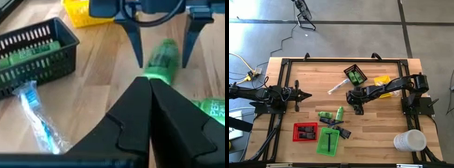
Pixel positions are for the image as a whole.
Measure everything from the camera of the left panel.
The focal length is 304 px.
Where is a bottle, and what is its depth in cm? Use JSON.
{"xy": [161, 61], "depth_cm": 41.0}
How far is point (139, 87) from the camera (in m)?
0.095
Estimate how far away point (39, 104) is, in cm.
39.2
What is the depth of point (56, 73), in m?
0.440
